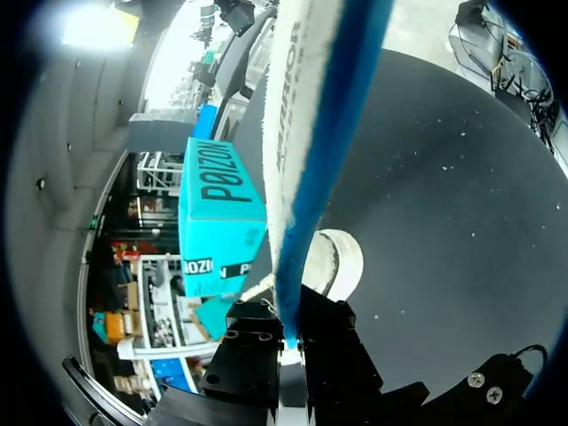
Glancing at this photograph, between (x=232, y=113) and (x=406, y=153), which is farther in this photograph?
(x=232, y=113)

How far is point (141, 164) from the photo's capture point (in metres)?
2.841

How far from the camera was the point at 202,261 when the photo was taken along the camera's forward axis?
34.3cm

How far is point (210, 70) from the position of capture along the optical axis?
9.391ft

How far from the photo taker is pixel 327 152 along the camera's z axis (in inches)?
1.52

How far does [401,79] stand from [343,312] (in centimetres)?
24.3

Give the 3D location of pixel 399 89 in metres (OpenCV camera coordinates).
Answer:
(0.127, -0.149, 0.150)

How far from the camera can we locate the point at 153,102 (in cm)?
317.6

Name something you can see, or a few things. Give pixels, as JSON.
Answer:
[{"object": "insole", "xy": [302, 177]}]

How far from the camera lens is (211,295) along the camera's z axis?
1.474 ft

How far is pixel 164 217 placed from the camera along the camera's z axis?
2.976 m

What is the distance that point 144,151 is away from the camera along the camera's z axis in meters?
1.292

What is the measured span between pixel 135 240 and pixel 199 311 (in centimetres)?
153.6

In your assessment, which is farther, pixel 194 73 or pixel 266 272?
pixel 194 73

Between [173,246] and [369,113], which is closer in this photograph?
[369,113]

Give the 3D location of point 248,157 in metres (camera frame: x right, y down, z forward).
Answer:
(-0.111, -0.162, 0.472)

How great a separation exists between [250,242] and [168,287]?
82.96 inches

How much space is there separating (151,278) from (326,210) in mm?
2406
